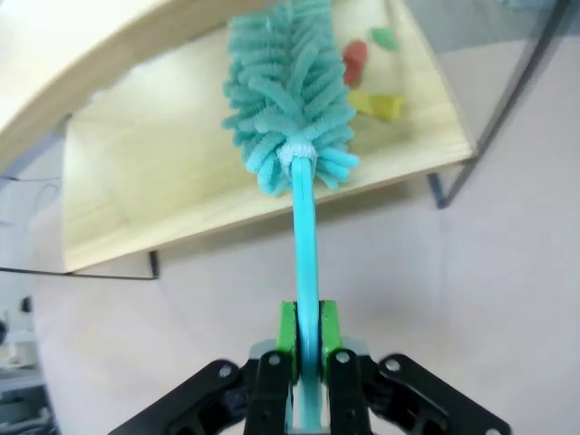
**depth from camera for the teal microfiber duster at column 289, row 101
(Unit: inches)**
6 in

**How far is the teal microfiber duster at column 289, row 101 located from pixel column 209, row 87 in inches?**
6 in

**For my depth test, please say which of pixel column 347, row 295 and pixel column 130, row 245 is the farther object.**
Pixel column 347, row 295

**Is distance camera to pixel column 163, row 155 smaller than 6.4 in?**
Nope

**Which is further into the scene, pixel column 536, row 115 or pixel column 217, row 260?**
Pixel column 217, row 260

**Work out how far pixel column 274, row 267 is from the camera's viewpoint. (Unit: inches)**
16 in

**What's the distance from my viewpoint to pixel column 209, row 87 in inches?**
11 in

